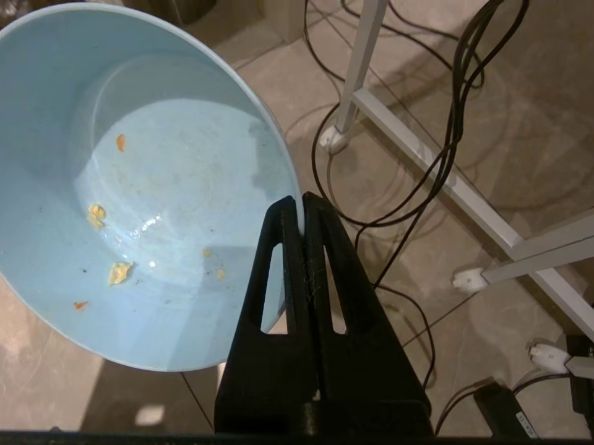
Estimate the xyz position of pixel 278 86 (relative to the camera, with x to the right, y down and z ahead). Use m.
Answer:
(-0.039, -0.270, 0.791)

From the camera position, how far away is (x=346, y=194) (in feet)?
2.395

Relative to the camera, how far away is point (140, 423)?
2.019 ft

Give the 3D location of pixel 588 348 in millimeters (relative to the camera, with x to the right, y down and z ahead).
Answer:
(460, 201, 662)

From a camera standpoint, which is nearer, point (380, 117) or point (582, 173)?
point (380, 117)

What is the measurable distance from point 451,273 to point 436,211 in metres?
0.112

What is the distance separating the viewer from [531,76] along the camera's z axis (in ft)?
2.641

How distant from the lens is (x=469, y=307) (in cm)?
67.8

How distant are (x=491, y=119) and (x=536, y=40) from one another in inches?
8.30

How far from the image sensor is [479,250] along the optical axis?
704 millimetres

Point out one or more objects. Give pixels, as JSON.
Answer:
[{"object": "dish", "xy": [117, 185]}]

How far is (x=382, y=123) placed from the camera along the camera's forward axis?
1.987 ft

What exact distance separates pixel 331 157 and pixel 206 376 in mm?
441

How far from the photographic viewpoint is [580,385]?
65.6 cm

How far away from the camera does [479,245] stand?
707 mm

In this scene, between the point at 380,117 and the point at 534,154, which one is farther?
the point at 534,154

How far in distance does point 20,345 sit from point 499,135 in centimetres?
93.5
